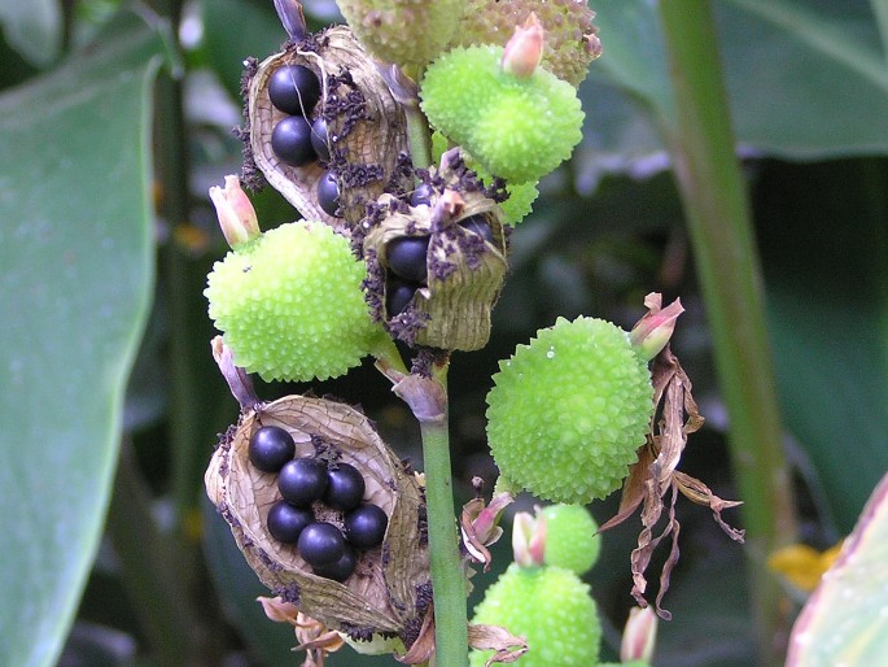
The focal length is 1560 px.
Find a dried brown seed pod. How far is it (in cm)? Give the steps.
Location: (386, 487)
Edge pixels: (246, 409), (415, 637)
Size in the image = √((415 - 246)² + (637 - 409)²) = 284 px
Actual size ≈ 3.3 cm
Depth = focal length · actual size / size in the image = 1560 · 3.3 / 284 = 18.1 cm
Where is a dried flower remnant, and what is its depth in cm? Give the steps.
Location: (665, 472)
Edge pixels: (657, 613), (670, 306)
Size in the image = √((670 - 657)² + (613 - 306)²) = 307 px
Actual size ≈ 3.5 cm
Depth = focal length · actual size / size in the image = 1560 · 3.5 / 307 = 17.8 cm
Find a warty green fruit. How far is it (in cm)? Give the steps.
Location: (571, 412)
Edge pixels: (537, 496), (604, 321)
Size in the image = √((604 - 537)² + (496 - 321)²) = 187 px
Actual size ≈ 2.1 cm
Depth = focal length · actual size / size in the image = 1560 · 2.1 / 187 = 17.5 cm
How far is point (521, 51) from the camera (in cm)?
16.3
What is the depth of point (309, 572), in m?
0.178
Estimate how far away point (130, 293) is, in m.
0.249
